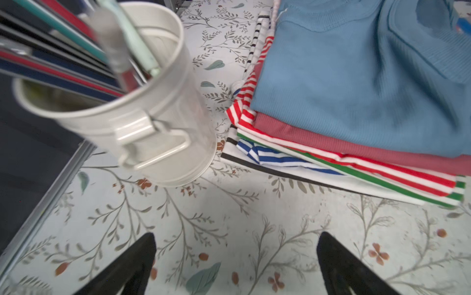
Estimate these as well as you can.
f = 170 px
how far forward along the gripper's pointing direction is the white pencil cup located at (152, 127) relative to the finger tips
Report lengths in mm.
approximately 22 mm
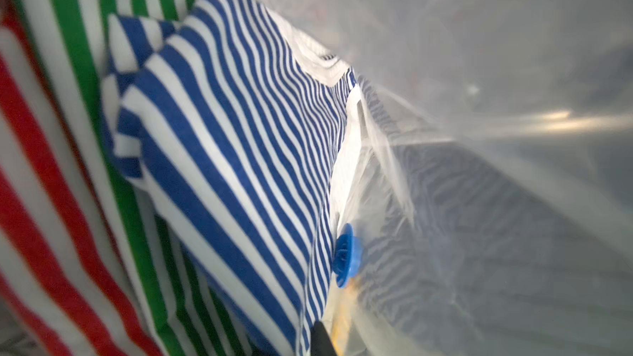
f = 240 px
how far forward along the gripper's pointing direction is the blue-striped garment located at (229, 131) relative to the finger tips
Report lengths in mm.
approximately 25 mm
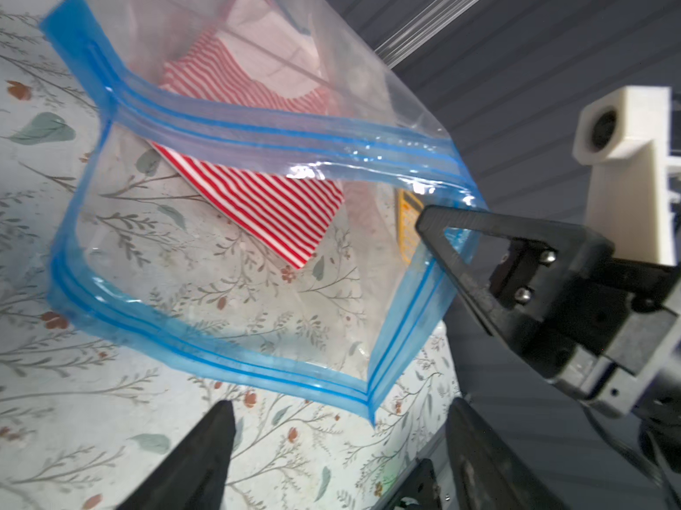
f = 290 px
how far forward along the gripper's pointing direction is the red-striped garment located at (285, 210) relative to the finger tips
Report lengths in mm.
approximately 214 mm
